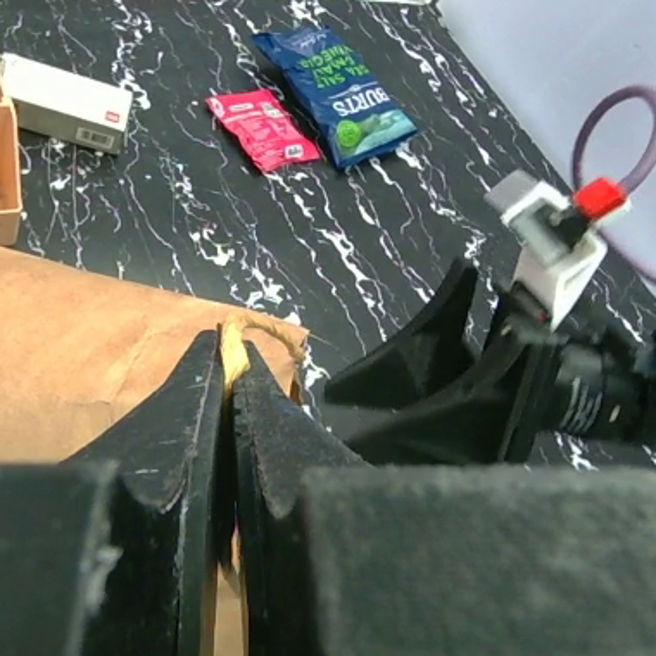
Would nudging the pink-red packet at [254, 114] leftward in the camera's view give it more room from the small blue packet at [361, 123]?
yes
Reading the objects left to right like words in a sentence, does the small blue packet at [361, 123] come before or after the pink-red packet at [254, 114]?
after
